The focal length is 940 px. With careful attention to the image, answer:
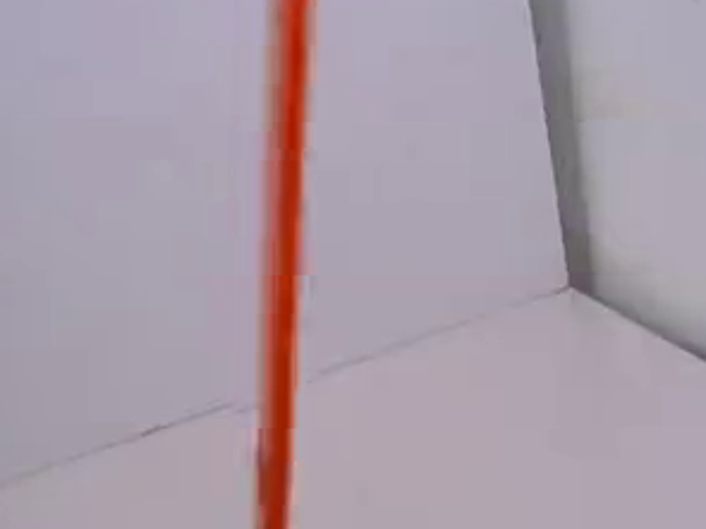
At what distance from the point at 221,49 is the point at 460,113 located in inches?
8.86

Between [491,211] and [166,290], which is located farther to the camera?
[491,211]

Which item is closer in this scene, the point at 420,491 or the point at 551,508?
the point at 551,508

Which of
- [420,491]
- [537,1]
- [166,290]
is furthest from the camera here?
[537,1]

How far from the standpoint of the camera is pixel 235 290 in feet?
2.769

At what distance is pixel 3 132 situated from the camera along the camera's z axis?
2.454 feet

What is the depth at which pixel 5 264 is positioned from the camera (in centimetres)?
77.4

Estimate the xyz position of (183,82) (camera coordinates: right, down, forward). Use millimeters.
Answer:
(-141, -149, 784)

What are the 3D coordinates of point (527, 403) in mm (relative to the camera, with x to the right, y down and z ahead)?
(140, 113, 763)

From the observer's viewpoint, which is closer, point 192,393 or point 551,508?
point 551,508

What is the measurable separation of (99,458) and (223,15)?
39.7cm

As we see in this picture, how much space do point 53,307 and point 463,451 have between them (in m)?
0.367

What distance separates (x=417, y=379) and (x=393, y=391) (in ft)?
0.091

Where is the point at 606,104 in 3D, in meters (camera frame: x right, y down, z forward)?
(0.220, -0.138, 0.857)

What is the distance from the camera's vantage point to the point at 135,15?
2.493 ft

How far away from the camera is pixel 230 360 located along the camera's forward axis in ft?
2.814

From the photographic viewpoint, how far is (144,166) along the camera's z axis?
791 millimetres

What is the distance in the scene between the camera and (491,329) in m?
0.908

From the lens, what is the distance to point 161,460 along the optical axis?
0.794 m

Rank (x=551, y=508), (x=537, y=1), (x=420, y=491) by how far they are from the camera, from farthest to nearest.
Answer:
(x=537, y=1) > (x=420, y=491) > (x=551, y=508)

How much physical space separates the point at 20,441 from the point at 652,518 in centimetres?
53.6

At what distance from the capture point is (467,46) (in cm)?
85.9

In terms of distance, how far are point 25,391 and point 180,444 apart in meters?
0.146
